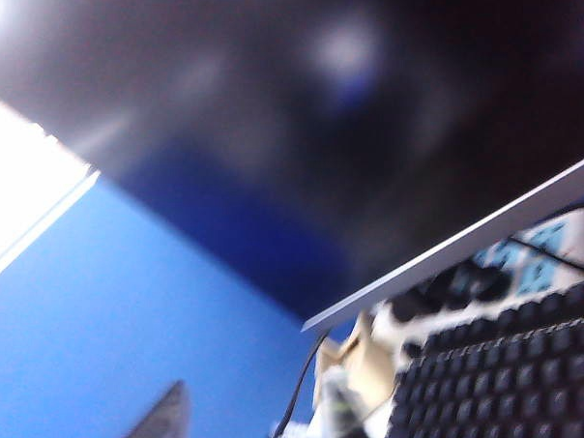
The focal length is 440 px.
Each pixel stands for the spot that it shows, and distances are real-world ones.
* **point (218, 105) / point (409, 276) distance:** 16.2 cm
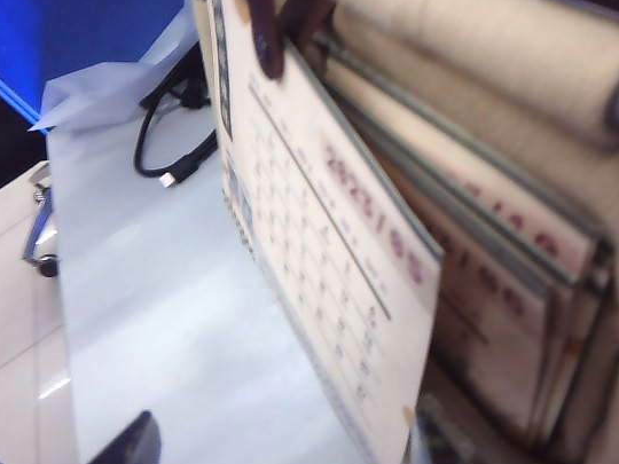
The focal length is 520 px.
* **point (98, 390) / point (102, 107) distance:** 22.0 cm
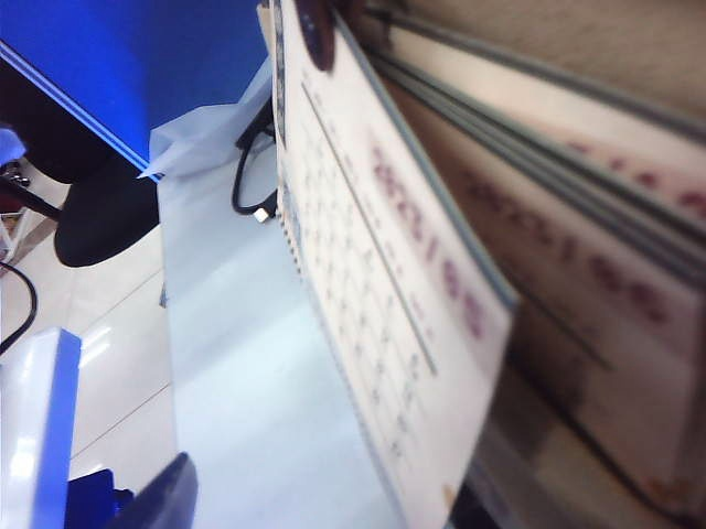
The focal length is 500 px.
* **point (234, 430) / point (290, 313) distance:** 6.1 cm
